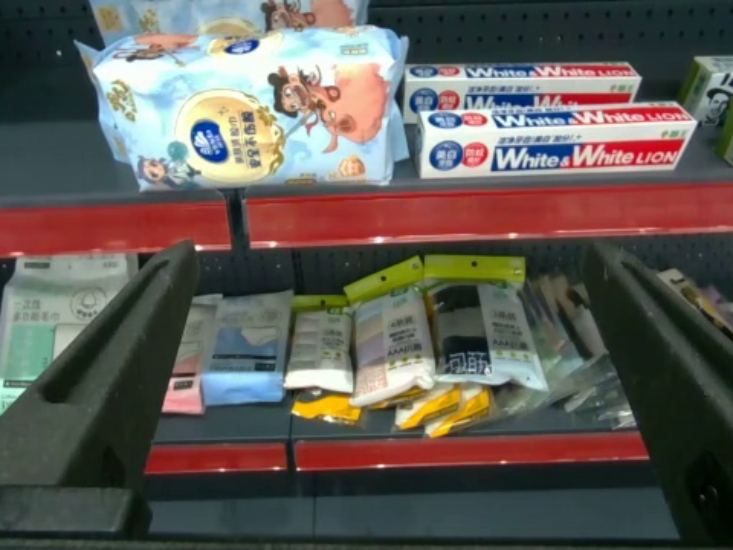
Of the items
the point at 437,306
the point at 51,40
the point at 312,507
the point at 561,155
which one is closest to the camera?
the point at 561,155

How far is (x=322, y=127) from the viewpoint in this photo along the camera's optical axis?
365mm

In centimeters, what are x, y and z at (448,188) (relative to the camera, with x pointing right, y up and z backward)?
(6.3, 6.8, -40.6)

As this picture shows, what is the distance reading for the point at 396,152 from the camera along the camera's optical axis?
16.31 inches

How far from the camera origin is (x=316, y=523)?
0.980 meters

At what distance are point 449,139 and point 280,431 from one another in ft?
1.637

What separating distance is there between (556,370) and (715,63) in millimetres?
414

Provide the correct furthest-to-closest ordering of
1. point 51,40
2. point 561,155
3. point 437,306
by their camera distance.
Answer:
point 437,306
point 51,40
point 561,155

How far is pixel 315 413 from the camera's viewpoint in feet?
2.394

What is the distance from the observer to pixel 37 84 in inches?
22.46

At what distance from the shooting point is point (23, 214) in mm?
402

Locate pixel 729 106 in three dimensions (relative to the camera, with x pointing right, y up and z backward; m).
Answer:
(0.306, 0.143, -0.441)

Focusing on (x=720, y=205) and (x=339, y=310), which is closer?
(x=720, y=205)

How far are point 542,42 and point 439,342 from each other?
41.0 centimetres

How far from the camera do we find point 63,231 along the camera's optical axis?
0.409m

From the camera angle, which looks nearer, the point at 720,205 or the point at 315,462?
the point at 720,205

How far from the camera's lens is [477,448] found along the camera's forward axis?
70.4cm

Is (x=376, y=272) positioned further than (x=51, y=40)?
Yes

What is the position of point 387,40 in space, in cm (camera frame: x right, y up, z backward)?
(1.3, 16.6, -35.8)

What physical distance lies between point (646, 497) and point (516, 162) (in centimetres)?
88.7

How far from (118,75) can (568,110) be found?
0.340 meters

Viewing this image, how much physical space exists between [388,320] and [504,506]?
0.500 metres

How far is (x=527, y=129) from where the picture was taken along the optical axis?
39.1 cm
